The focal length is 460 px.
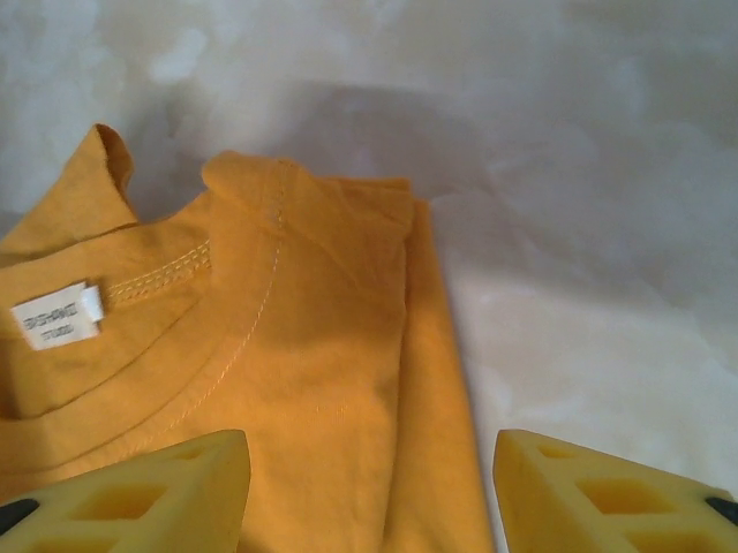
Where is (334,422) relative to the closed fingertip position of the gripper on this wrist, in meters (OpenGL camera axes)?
(-0.011, -0.006, -0.040)

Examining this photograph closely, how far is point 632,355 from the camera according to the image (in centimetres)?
13.9

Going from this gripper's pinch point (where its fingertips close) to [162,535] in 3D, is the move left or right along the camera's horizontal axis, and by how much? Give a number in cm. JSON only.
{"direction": "left", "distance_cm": 2.7}

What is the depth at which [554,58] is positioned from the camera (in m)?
0.142

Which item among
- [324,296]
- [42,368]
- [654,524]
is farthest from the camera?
[42,368]

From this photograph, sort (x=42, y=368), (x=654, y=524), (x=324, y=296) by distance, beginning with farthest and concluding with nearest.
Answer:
1. (x=42, y=368)
2. (x=324, y=296)
3. (x=654, y=524)

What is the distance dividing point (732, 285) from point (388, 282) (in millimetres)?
102

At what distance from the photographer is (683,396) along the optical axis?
5.37 inches

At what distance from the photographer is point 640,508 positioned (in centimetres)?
6.9

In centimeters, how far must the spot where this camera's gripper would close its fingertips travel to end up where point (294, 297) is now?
5.2

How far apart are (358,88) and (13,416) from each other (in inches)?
6.53

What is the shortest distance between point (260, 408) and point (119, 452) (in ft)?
0.167

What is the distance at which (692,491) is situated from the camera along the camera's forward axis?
0.214ft

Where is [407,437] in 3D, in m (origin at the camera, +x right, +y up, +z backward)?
(0.012, -0.049, -0.143)

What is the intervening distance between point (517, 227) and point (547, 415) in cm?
6.1

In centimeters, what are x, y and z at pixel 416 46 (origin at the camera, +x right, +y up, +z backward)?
(1.6, 7.9, -15.2)

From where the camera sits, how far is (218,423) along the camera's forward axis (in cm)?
13.7

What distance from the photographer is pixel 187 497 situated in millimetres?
65

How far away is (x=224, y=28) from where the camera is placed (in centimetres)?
16.8

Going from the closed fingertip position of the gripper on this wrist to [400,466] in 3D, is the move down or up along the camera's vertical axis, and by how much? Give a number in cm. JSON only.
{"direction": "down", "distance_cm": 2.3}

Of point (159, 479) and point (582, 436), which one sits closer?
point (159, 479)

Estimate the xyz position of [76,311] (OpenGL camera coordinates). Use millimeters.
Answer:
(-92, -10, -141)

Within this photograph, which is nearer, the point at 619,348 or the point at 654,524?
the point at 654,524

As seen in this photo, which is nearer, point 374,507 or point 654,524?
point 654,524

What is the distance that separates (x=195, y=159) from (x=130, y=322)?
0.067m

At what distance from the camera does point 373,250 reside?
0.132 metres

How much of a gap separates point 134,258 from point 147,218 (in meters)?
0.045
